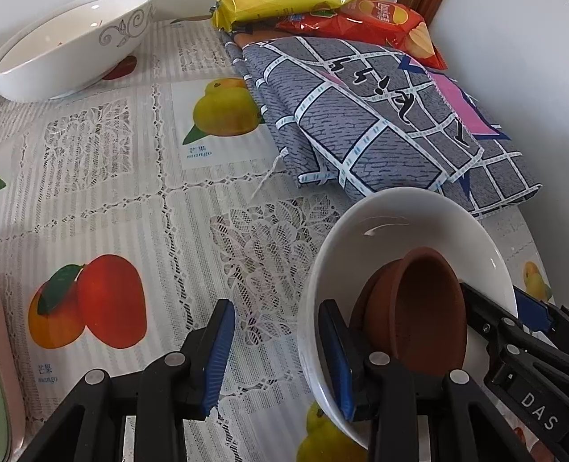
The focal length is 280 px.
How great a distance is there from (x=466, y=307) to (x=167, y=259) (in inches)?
6.51

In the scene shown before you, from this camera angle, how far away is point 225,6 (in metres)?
0.210

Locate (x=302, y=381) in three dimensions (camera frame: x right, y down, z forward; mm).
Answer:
(10, 77, 127)

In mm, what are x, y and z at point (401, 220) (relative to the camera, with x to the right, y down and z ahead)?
(57, -5, 125)

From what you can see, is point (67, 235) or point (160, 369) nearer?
point (160, 369)

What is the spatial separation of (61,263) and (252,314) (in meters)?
0.119

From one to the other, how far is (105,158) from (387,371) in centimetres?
20.1

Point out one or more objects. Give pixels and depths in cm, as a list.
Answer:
- folded grey cloth (370, 120): 13.3 cm
- white bowl (406, 217): 12.5 cm

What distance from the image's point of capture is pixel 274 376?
0.412 feet

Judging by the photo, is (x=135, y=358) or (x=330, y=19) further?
(x=330, y=19)

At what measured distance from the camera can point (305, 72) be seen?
153mm

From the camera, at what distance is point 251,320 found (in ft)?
0.444

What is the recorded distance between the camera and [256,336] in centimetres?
13.3

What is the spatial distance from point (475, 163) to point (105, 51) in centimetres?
33.5

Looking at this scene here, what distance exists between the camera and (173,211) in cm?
15.2

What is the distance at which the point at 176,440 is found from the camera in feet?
0.148

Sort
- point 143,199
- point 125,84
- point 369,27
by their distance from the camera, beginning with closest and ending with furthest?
point 143,199, point 125,84, point 369,27

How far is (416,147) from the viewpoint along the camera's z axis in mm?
124
